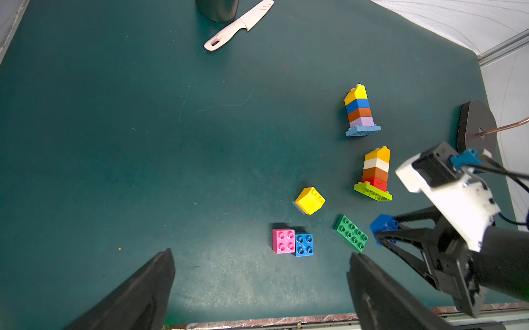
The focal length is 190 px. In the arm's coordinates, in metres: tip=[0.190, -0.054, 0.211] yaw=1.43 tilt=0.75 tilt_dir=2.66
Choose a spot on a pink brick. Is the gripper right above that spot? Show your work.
Pink brick: pixel (283, 236)
Going straight down, the gripper lands at: (223, 226)
Gap right in the picture ~ 0.093 m
Gap up in the picture ~ -0.016 m
Picture right, in the arm's axes = (cos(yaw), sin(yaw)) = (cos(1.43), sin(1.43)) = (0.140, 0.990)
Picture up, in the arm's axes = (-sin(yaw), cos(yaw)) = (-0.990, 0.140)
Move = gap right * picture right + gap up * picture up = 0.093 * (0.140, 0.990) + (-0.016) * (-0.990, 0.140) = (0.029, 0.090) m
Goal = tip + move = (0.190, -0.054) + (0.029, 0.090) = (0.219, 0.036) m
Length of the move = sqrt(0.029**2 + 0.090**2) = 0.095 m
Lined up (within 0.02 m)? 0.095 >= 0.02, so no
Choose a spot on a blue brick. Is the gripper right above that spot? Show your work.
Blue brick: pixel (304, 238)
Going straight down, the gripper lands at: (223, 226)
Gap right in the picture ~ 0.131 m
Gap up in the picture ~ -0.021 m
Picture right, in the arm's axes = (cos(yaw), sin(yaw)) = (cos(1.43), sin(1.43)) = (0.140, 0.990)
Picture up, in the arm's axes = (-sin(yaw), cos(yaw)) = (-0.990, 0.140)
Move = gap right * picture right + gap up * picture up = 0.131 * (0.140, 0.990) + (-0.021) * (-0.990, 0.140) = (0.039, 0.127) m
Goal = tip + move = (0.190, -0.054) + (0.039, 0.127) = (0.229, 0.073) m
Length of the move = sqrt(0.039**2 + 0.127**2) = 0.133 m
Lined up (within 0.02 m)? 0.133 >= 0.02, so no
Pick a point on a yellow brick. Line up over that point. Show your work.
Yellow brick: pixel (309, 201)
Going straight down, the gripper lands at: (223, 226)
Gap right in the picture ~ 0.138 m
Gap up in the picture ~ 0.036 m
Picture right, in the arm's axes = (cos(yaw), sin(yaw)) = (cos(1.43), sin(1.43)) = (0.140, 0.990)
Picture up, in the arm's axes = (-sin(yaw), cos(yaw)) = (-0.990, 0.140)
Move = gap right * picture right + gap up * picture up = 0.138 * (0.140, 0.990) + 0.036 * (-0.990, 0.140) = (-0.016, 0.142) m
Goal = tip + move = (0.190, -0.054) + (-0.016, 0.142) = (0.174, 0.088) m
Length of the move = sqrt((-0.016)**2 + 0.142**2) = 0.143 m
Lined up to begin with (within 0.02 m)? 0.143 >= 0.02, so no
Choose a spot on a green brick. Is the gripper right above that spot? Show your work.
Green brick: pixel (346, 228)
Going straight down, the gripper lands at: (223, 226)
Gap right in the picture ~ 0.217 m
Gap up in the picture ~ -0.010 m
Picture right, in the arm's axes = (cos(yaw), sin(yaw)) = (cos(1.43), sin(1.43)) = (0.140, 0.990)
Picture up, in the arm's axes = (-sin(yaw), cos(yaw)) = (-0.990, 0.140)
Move = gap right * picture right + gap up * picture up = 0.217 * (0.140, 0.990) + (-0.010) * (-0.990, 0.140) = (0.040, 0.213) m
Goal = tip + move = (0.190, -0.054) + (0.040, 0.213) = (0.230, 0.159) m
Length of the move = sqrt(0.040**2 + 0.213**2) = 0.217 m
Lined up (within 0.02 m)? 0.217 >= 0.02, so no
